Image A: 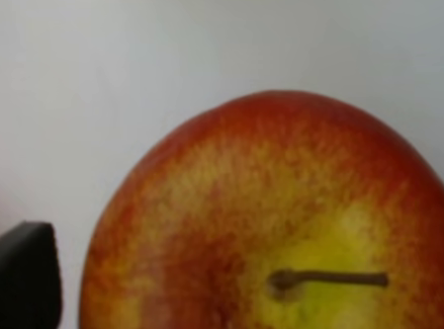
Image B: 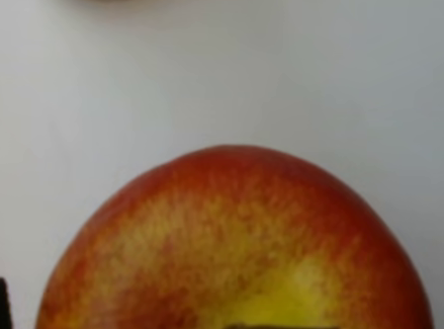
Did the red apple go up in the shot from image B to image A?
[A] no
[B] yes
[B]
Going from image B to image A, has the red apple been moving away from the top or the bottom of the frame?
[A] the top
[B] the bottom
[B]
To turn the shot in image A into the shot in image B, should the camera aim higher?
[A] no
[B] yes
[B]
